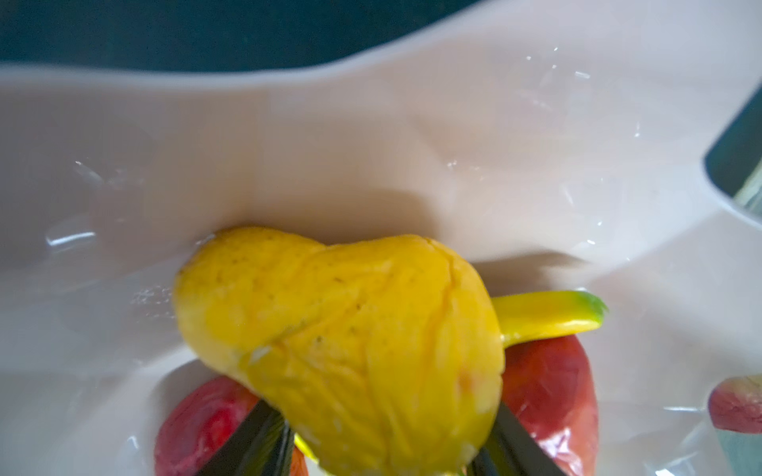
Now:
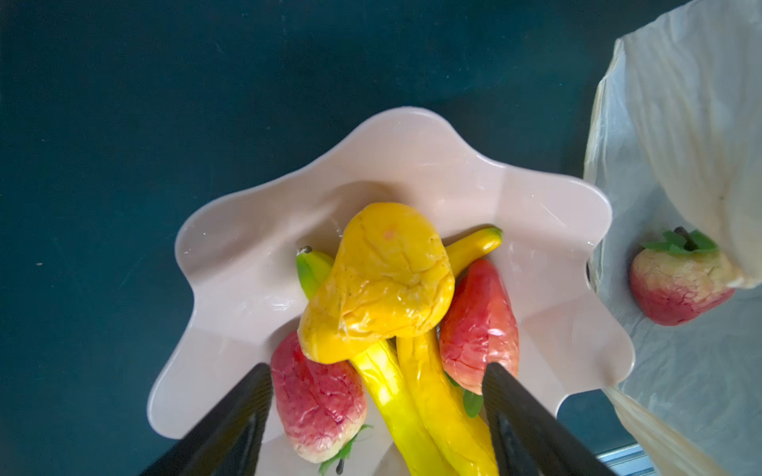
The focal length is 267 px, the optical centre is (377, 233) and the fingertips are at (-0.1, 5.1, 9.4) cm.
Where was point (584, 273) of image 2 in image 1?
[708, 394]
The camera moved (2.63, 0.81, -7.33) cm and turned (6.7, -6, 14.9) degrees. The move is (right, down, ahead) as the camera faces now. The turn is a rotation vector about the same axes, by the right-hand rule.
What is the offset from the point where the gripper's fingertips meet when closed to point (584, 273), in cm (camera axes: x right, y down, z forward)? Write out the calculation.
In image 1: (708, 394)
Lens distortion: small
With the camera's turn undone = (708, 394) rotated by (-6.7, 6, -14.9) degrees = (864, 351)
Parallax in x = 864 − 584 = 280 px
Pixels from centre = 864 − 377 = 487 px
Depth = (focal length × move right − pixels from centre × move ahead) / parallax = (267 × 2.63 − 487 × (-7.33)) / 280 = (702.21 − (-3569.71)) / 280 = 4271.92 / 280 = 15.3 cm
Right of the camera = (x − centre x) × depth / focal length = (584 − 377) × 15.3 / 267 = 11.9 cm
Down from the camera = (y − centre y) × depth / focal length = (273 − 233) × 15.3 / 267 = 2.3 cm
Offset = (right, down, depth) − fingertips = (11.9, 2.3, 15.3) − (-0.1, 5.1, 9.4) = (12.0, -2.8, 5.9) cm
Between the fingers? no
